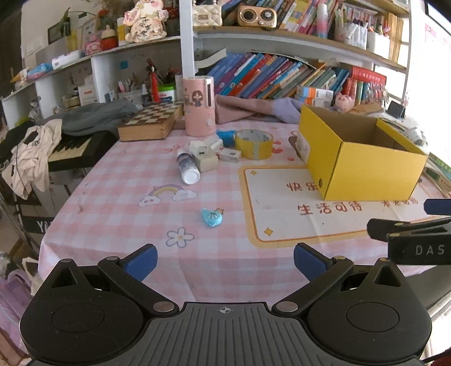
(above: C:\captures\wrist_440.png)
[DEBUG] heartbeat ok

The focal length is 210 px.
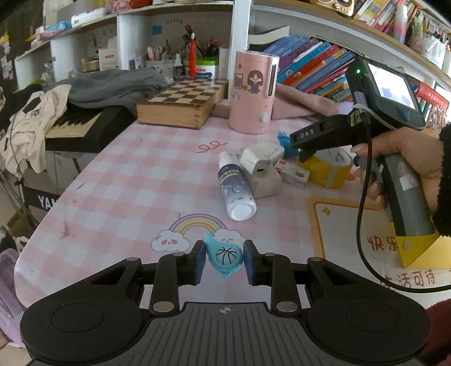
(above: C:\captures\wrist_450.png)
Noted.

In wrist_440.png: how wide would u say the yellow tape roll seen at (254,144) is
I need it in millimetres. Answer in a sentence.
A grasp on the yellow tape roll seen at (254,144) requires a jaw opening of about 84mm.
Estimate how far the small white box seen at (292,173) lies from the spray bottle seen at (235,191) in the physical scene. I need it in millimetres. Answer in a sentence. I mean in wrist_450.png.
The distance from the spray bottle seen at (235,191) to the small white box seen at (292,173) is 109mm.
